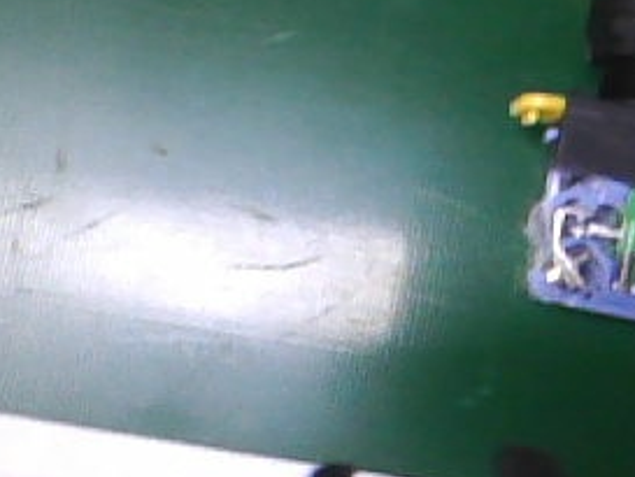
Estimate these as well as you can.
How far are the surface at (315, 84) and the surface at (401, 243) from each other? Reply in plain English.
Just about 36 mm.
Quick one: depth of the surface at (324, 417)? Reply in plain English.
It's 223 mm away.
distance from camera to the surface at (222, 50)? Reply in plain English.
Roughly 228 mm.
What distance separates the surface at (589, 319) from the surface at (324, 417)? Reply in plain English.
Around 55 mm.
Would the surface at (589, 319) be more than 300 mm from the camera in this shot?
No.
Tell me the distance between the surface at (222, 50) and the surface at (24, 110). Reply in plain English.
Somewhere around 40 mm.
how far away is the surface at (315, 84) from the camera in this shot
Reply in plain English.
I'd say 226 mm.
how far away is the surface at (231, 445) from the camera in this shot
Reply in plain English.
Depth: 224 mm.
